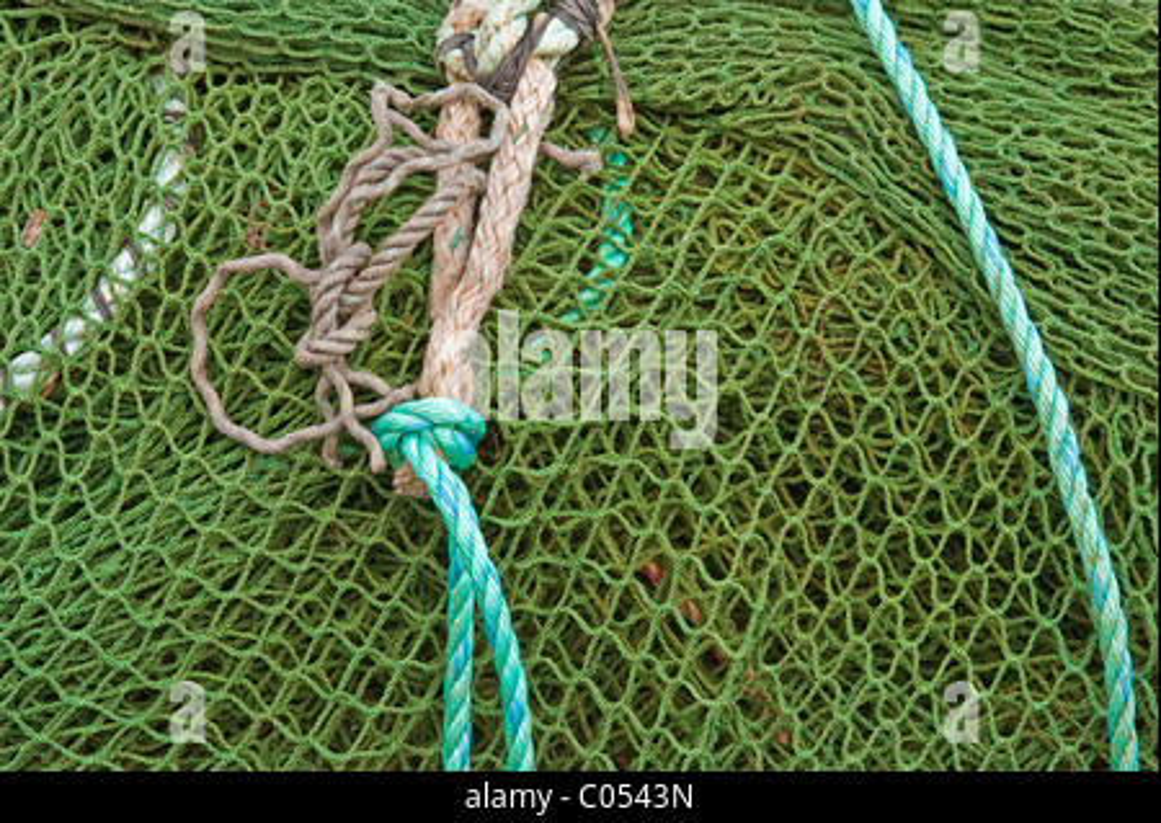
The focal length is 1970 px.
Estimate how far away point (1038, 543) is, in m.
1.284
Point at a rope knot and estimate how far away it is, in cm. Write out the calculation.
Pixel: (432, 432)
Edges: (372, 429), (486, 429)
Size in the image = 486 - 372 = 114 px
Real size ≈ 7.0 cm
Depth = focal length * real size / size in the image = 1970 * 7.0 / 114 = 121.0 cm
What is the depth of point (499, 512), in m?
1.260
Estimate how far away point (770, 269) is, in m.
1.300
